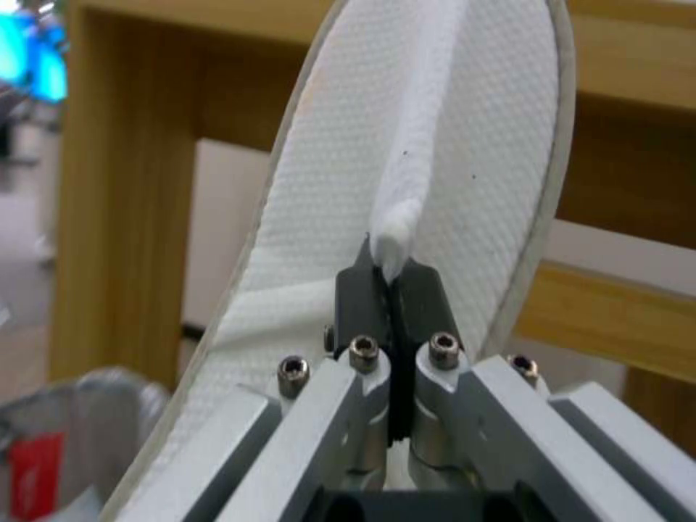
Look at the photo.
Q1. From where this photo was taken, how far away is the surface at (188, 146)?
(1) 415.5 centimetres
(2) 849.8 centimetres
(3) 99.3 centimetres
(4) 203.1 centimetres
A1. (3)

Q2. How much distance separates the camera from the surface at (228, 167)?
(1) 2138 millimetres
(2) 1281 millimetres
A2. (2)

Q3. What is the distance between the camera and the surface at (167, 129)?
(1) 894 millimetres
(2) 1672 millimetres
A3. (1)

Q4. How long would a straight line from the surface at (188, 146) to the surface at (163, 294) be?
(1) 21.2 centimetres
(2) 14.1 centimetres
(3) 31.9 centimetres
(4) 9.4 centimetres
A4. (3)

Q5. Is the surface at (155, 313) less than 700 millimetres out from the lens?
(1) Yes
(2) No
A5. (2)

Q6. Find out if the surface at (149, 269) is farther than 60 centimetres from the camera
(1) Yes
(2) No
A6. (1)

